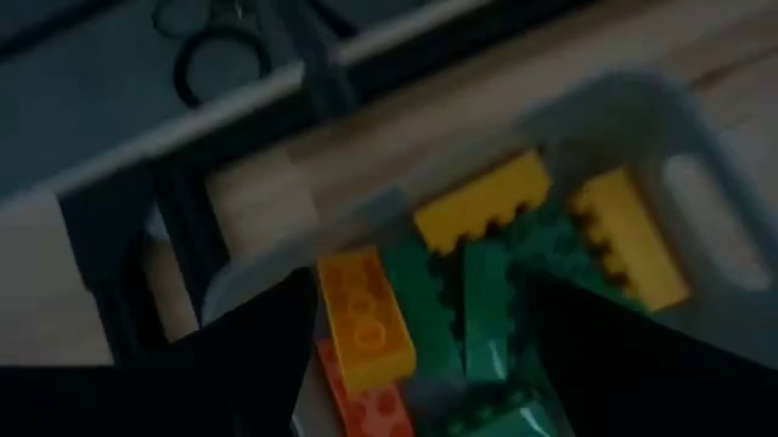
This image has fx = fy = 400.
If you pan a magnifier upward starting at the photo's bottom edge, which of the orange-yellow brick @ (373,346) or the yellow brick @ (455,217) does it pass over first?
the orange-yellow brick

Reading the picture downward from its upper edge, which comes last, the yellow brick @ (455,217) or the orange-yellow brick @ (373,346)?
the orange-yellow brick

